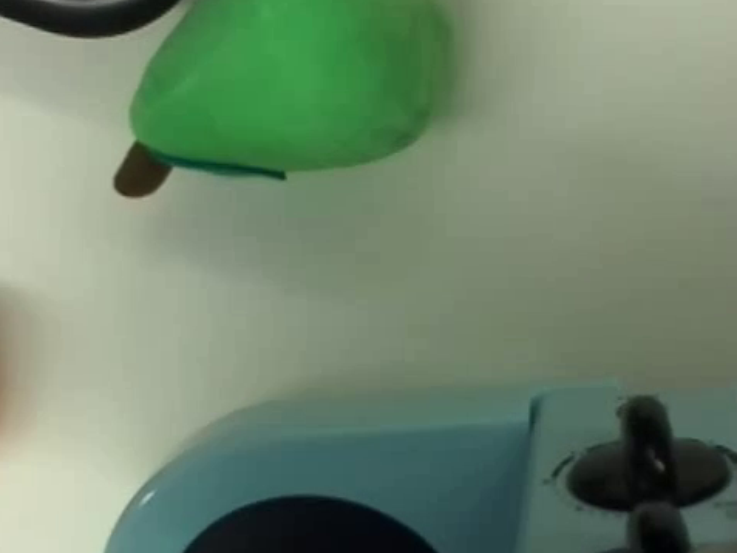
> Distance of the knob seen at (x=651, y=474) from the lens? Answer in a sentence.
The distance between the camera and the knob seen at (x=651, y=474) comes out to 9.2 inches.
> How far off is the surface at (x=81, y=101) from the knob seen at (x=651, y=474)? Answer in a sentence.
Taking depth into account, the knob seen at (x=651, y=474) and the surface at (x=81, y=101) are 7.8 inches apart.
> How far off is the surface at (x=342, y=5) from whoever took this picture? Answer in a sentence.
In camera coordinates, the surface at (x=342, y=5) has a depth of 10.4 inches.
